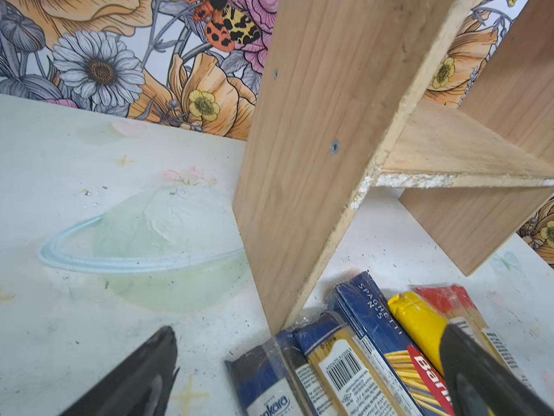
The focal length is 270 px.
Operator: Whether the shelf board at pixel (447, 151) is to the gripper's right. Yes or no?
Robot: Yes
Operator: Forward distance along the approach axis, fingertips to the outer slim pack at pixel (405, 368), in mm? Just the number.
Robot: 106
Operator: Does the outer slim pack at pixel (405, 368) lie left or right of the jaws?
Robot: right
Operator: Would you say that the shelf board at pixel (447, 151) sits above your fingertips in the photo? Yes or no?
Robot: Yes
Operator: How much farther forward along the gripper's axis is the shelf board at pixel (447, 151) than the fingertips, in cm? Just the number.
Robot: 18.7
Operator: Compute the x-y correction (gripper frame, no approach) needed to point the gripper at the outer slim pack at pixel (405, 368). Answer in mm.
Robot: 99 to the right; 187 down
